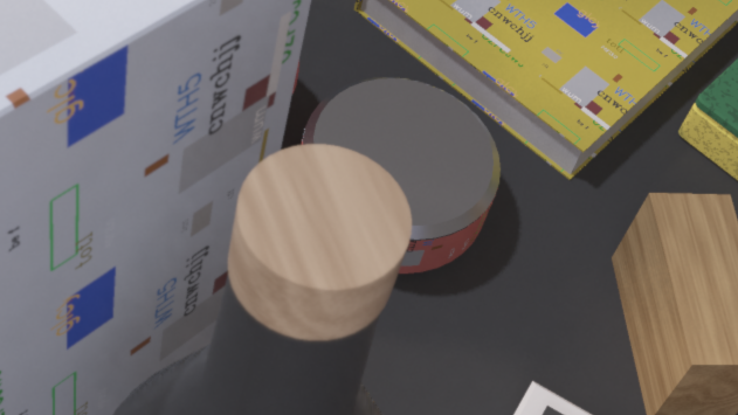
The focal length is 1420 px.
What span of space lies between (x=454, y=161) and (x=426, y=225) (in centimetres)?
3.6

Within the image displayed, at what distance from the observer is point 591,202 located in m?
0.64

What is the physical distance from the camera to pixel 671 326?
55.8 centimetres

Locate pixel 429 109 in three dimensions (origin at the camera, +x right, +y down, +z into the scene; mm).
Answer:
(26, -42, 608)

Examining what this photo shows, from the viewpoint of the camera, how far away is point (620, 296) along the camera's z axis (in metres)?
0.61

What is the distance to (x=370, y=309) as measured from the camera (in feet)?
0.80

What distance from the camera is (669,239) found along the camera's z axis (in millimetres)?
571

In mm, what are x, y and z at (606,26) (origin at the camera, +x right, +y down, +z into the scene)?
(114, -87, 674)

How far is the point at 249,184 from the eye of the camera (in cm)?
24.2

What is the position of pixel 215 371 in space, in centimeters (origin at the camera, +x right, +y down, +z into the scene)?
(-3.0, 3.2, 27.4)

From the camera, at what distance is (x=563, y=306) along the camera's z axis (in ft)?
1.98

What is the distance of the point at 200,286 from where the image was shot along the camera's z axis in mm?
395

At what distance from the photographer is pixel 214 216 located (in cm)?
36.9

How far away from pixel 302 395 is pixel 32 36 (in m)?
0.09

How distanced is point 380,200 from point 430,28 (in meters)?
0.42
